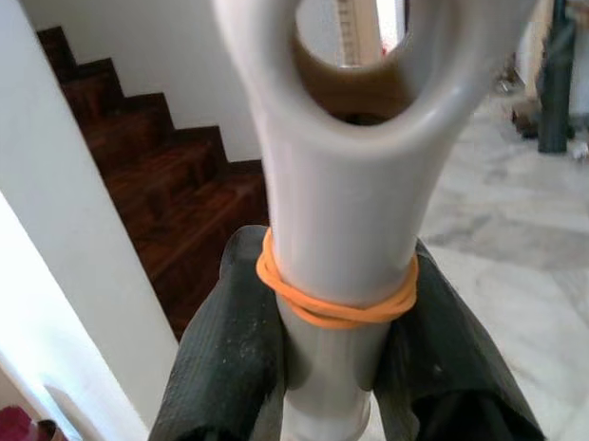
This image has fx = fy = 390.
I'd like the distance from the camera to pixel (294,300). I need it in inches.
2.3 in
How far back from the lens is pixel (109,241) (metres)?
0.628 m
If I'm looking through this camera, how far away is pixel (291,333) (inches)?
2.5 in
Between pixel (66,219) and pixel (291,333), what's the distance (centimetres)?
60.1 cm
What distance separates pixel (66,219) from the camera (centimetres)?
56.4 cm
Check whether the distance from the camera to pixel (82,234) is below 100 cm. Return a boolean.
True
